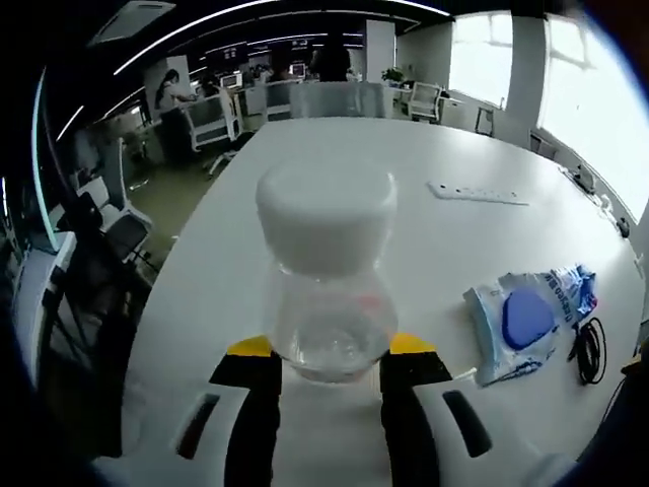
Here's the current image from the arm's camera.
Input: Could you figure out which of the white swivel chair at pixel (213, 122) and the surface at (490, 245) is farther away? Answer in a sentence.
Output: The white swivel chair at pixel (213, 122) is farther.
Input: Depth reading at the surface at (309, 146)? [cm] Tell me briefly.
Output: 51.8 centimetres or so.
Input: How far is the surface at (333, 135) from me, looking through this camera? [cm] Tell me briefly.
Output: About 58.3 centimetres.
